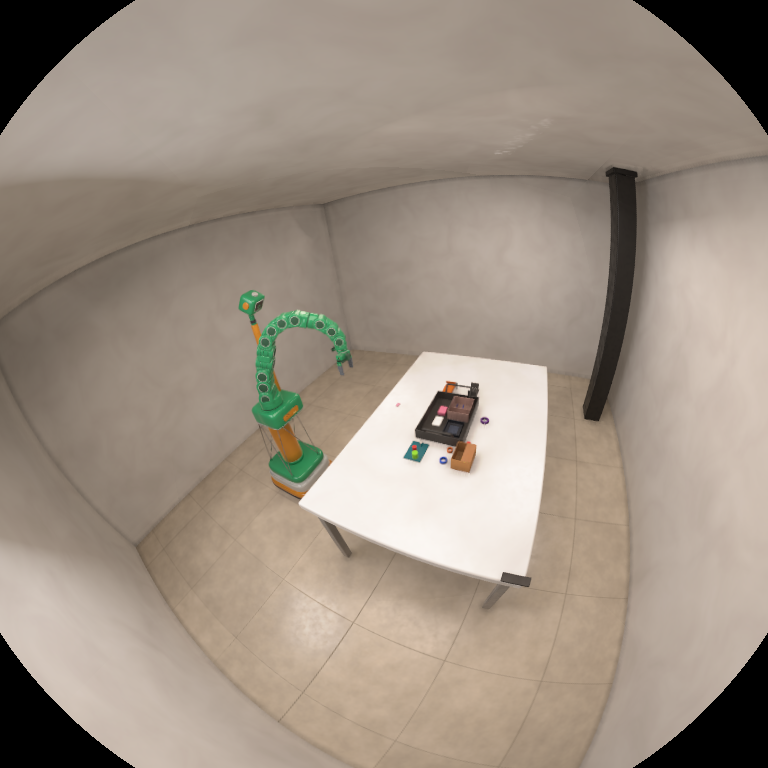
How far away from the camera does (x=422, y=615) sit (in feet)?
4.055

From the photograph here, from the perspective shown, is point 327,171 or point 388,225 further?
point 388,225

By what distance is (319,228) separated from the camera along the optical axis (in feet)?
11.114

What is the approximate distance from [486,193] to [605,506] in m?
3.227

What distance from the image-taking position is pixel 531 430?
142.4 centimetres

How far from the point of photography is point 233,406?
272.3 centimetres

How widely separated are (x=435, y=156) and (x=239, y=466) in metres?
3.347

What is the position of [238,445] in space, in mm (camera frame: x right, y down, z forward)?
(-1678, 709, 2826)

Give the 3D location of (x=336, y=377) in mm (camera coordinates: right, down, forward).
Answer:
(-668, -91, 3839)

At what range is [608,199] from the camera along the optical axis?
5.645 ft

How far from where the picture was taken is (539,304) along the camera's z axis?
2789 millimetres

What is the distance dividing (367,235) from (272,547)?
3676 millimetres

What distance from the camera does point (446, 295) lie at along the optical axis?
130.67 inches

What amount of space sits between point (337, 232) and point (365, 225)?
482mm

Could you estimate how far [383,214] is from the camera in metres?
3.069

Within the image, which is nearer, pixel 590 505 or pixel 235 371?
pixel 590 505

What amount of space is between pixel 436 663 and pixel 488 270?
11.804ft

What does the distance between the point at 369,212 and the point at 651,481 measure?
13.337ft

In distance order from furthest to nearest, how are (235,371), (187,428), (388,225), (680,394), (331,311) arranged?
(331,311) → (388,225) → (235,371) → (187,428) → (680,394)

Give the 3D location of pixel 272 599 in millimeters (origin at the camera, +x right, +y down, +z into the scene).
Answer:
(-763, 1475, 1374)

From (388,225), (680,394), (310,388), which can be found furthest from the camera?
(310,388)

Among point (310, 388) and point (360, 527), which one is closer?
point (360, 527)

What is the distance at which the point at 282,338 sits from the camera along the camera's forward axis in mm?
3228
